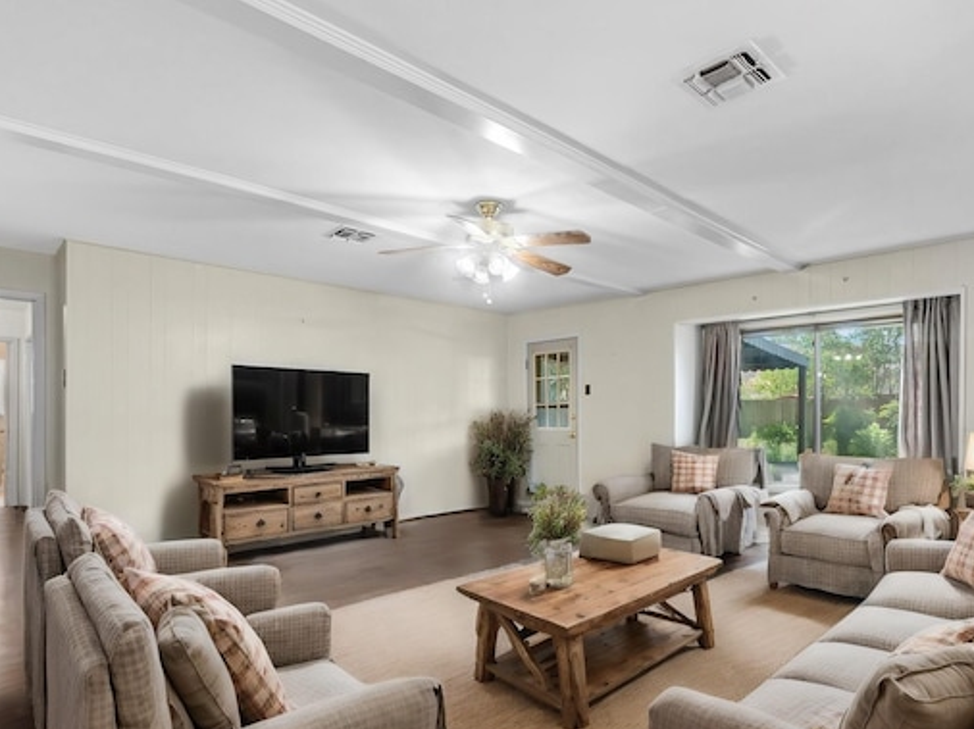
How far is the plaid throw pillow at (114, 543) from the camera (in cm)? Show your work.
Opposite edges: (82, 508), (157, 571)
Physical size: about 35.5 cm
Size in pixels = sqrt((157 - 82)^2 + (571 - 508)^2) = 98 px
Focal length: about 580 px
Distance from the camera = focal length * physical size / size in pixels = 580 * 35.5 / 98 = 210.1 cm
